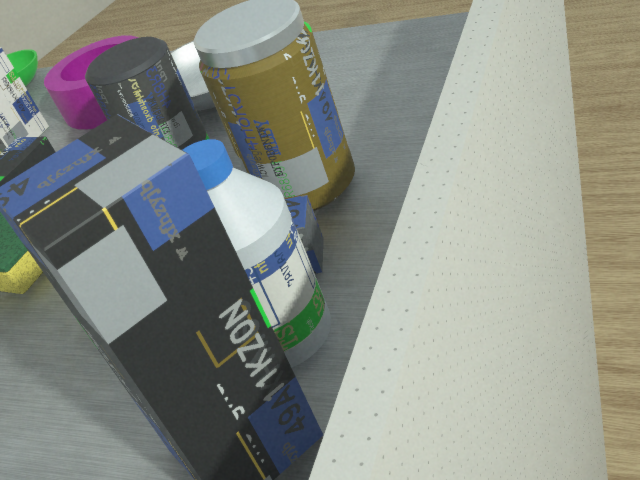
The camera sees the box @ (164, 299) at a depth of 12.9 inches.
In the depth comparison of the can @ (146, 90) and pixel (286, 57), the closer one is pixel (286, 57).
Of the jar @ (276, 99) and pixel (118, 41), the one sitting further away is pixel (118, 41).
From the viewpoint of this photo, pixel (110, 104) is 25.0 inches away.
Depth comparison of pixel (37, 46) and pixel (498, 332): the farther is pixel (37, 46).
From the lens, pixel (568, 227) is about 30.1 inches away.
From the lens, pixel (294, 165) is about 21.9 inches away.
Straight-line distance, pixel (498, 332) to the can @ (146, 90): 14.1 inches.
